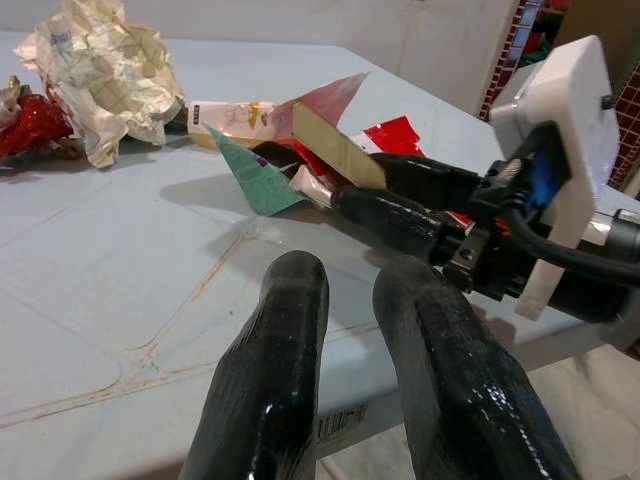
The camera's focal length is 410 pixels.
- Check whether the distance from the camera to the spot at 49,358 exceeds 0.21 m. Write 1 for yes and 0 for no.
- 0
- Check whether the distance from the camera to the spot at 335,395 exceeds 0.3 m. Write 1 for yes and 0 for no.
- 0
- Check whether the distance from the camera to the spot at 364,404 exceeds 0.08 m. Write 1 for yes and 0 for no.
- 1
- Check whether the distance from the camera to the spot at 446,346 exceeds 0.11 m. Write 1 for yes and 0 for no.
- 0
